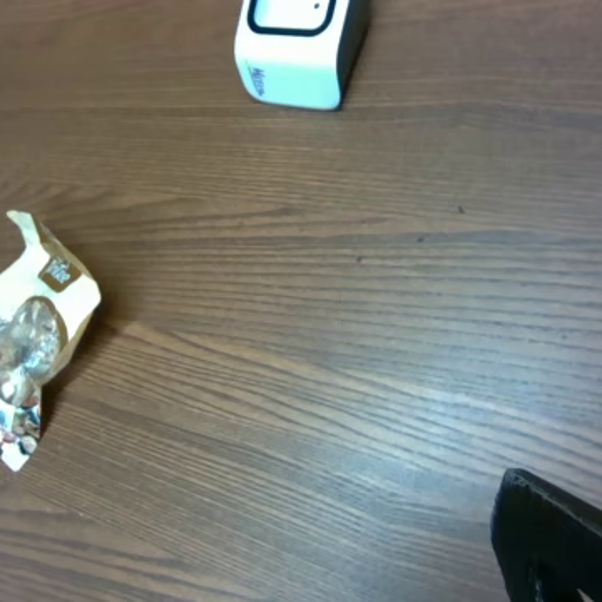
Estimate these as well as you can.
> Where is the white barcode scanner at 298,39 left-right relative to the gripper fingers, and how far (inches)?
About 2.0 inches to the right, I think.
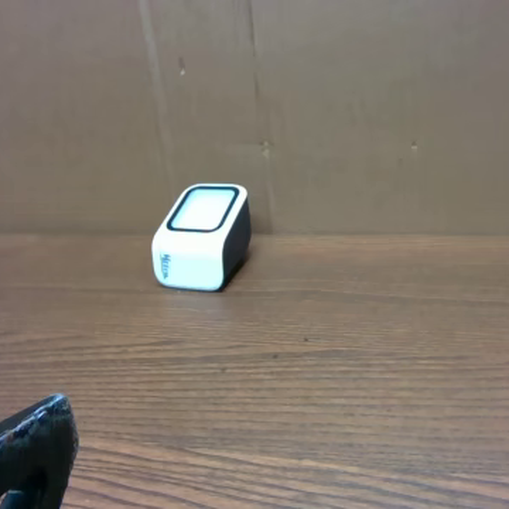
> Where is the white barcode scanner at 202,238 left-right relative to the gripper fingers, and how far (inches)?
About 4.1 inches to the left, I think.
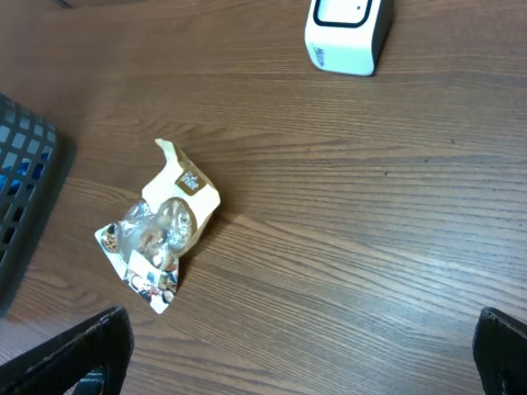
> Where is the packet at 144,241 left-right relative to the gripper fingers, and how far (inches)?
About 8.2 inches to the left, I think.
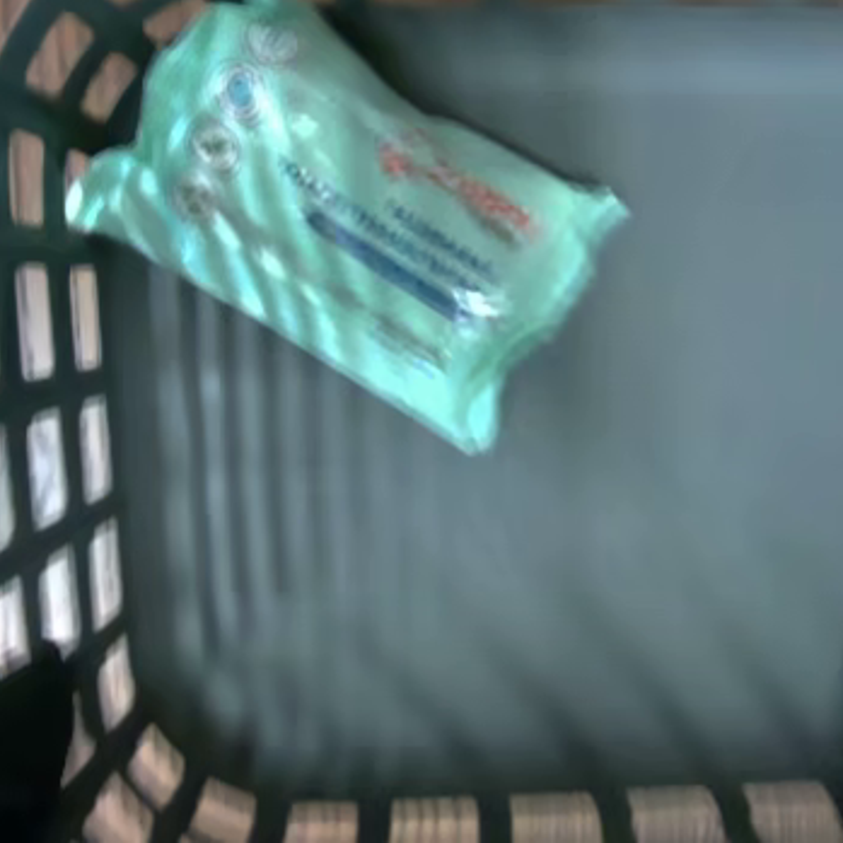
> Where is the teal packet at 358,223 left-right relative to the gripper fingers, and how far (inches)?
About 0.9 inches to the left, I think.
